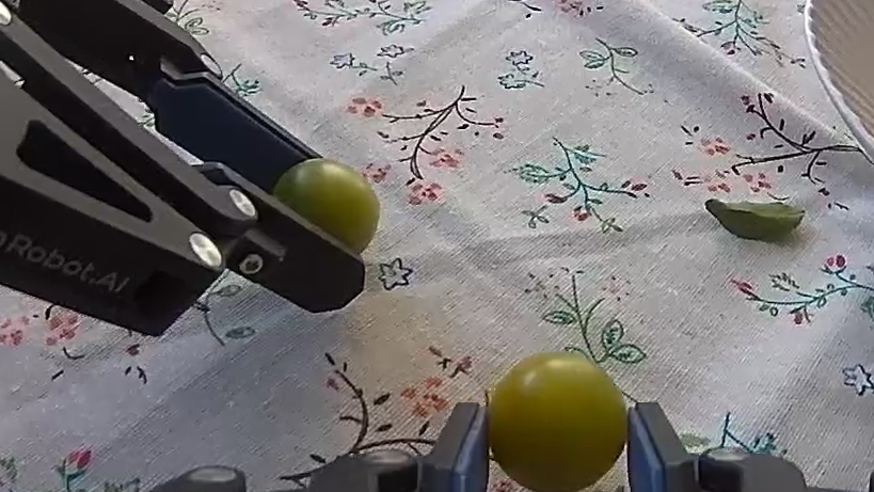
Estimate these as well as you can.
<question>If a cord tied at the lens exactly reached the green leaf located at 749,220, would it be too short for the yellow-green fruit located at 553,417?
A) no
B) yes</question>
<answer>A)</answer>
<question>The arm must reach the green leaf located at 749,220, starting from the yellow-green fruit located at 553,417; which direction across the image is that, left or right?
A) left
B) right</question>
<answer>B)</answer>
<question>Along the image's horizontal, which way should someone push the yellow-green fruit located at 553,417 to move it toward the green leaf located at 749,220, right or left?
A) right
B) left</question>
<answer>A)</answer>
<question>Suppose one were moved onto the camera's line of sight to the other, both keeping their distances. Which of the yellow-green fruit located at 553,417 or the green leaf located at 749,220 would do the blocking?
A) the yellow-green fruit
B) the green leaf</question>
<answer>A)</answer>
